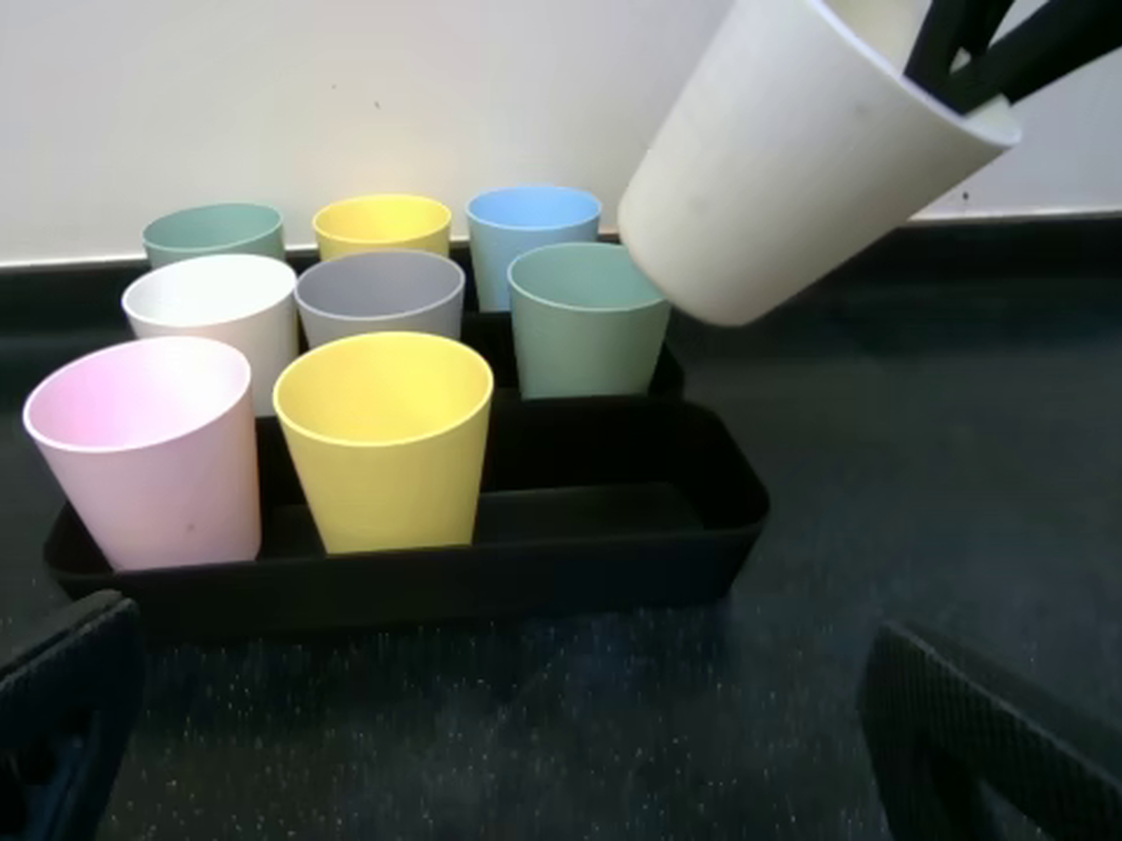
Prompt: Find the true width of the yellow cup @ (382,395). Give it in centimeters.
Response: roughly 6.5 centimeters

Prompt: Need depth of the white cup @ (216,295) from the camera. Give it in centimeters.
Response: I'd estimate 36.0 centimeters.

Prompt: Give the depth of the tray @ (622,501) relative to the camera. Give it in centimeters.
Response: Somewhere near 34.2 centimeters.

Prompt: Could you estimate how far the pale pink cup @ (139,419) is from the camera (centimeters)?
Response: Its depth is about 29.8 centimeters.

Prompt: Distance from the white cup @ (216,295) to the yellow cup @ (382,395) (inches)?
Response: Around 4.5 inches, point to point.

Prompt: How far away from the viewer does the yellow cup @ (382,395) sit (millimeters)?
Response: Roughly 304 millimeters.

